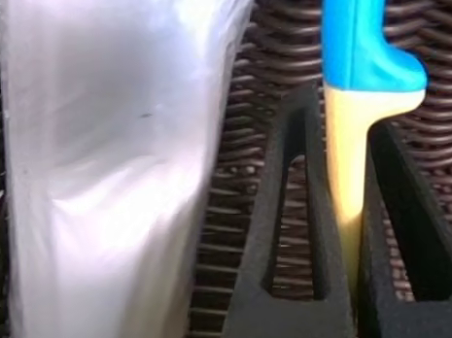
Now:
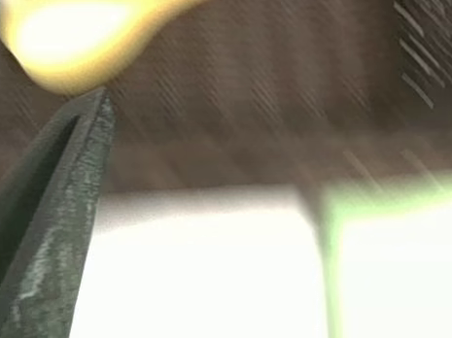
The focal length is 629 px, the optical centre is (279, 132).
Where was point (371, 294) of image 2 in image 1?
out of view
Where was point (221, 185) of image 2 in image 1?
out of view
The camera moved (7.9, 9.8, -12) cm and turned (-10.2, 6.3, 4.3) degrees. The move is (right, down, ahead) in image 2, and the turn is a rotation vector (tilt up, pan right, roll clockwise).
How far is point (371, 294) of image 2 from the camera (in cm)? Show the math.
In image 1: out of view, so can't triangulate
Depth by eye ≈ 29.2 cm
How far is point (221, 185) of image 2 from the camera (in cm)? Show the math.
In image 1: out of view, so can't triangulate
Depth by eye ≈ 19.7 cm
